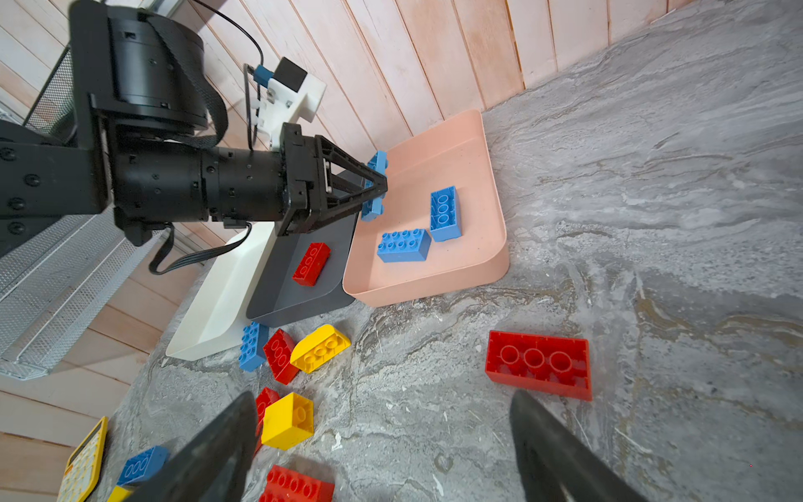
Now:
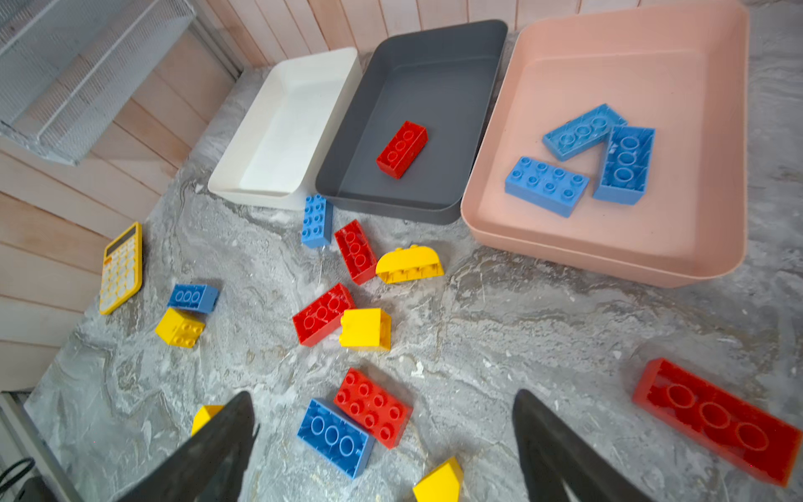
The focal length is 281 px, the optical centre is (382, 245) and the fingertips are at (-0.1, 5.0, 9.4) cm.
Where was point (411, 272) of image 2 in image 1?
[323, 352]
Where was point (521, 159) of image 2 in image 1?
[383, 235]
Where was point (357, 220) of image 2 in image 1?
[280, 328]
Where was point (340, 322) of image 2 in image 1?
[262, 422]
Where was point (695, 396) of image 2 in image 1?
[518, 349]
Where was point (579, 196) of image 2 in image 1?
[422, 242]
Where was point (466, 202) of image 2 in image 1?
[349, 278]
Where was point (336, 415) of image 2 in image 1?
out of view
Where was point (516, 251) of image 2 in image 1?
[396, 300]
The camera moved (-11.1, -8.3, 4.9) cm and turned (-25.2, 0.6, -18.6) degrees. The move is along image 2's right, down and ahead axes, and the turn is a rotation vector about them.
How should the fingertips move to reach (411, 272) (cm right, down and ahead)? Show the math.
Match in image 1: (323, 352)
Lens distortion: small
Corrected for the turn = (323, 352) rotated by (25.2, -0.6, 18.6) degrees = (313, 202)
Disparity in x = 313 − 411 = -98 px
Pixels from centre = 313 − 382 = -69 px
Depth = (focal length × move right − pixels from centre × move ahead) / disparity = (281 × (-11.1) − (-69) × 4.9) / (-98) = (-3119.1 − (-338.1)) / (-98) = -2781 / (-98) = 28.4 cm
Right of the camera ≈ 3.0 cm
Down from the camera ≈ 2.5 cm
From the fingertips = (right, down, depth) − fingertips = (3.0, 2.5, 28.4) − (-0.1, 5.0, 9.4) = (3.1, -2.5, 19.0) cm
Between the fingers? no
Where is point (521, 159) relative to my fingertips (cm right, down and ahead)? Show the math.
Match in image 1: (383, 235)
Lens distortion: small
Corrected for the turn = (383, 235) rotated by (25.2, -0.6, 18.6) degrees = (405, 103)
Disparity in x = 405 − 521 = -116 px
Pixels from centre = 405 − 382 = 23 px
Depth = (focal length × move right − pixels from centre × move ahead) / disparity = (281 × (-11.1) − 23 × 4.9) / (-116) = (-3119.1 − 112.7) / (-116) = -3231.8 / (-116) = 27.9 cm
Right of the camera ≈ 13.9 cm
Down from the camera ≈ -8.0 cm
From the fingertips = (right, down, depth) − fingertips = (13.9, -8.0, 27.9) − (-0.1, 5.0, 9.4) = (14.0, -13.0, 18.5) cm
Between the fingers? no
